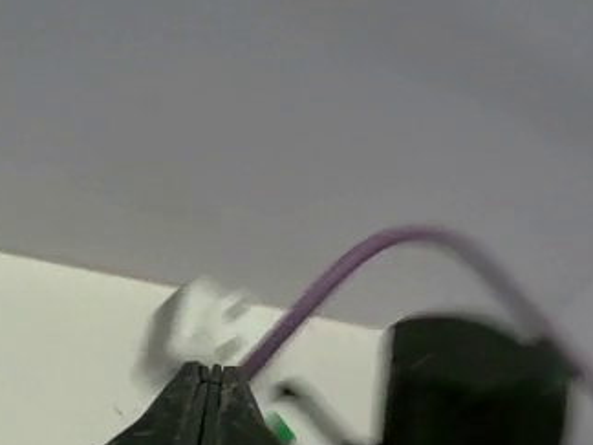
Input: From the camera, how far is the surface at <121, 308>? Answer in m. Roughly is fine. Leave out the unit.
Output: 0.67
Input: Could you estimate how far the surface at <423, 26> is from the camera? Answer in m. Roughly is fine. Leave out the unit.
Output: 0.64
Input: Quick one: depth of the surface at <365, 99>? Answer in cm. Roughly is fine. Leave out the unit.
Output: 67
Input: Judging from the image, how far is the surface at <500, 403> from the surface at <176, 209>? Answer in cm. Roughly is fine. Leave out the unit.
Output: 48
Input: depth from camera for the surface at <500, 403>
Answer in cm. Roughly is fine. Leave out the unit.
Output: 24
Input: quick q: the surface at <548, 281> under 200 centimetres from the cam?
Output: Yes.
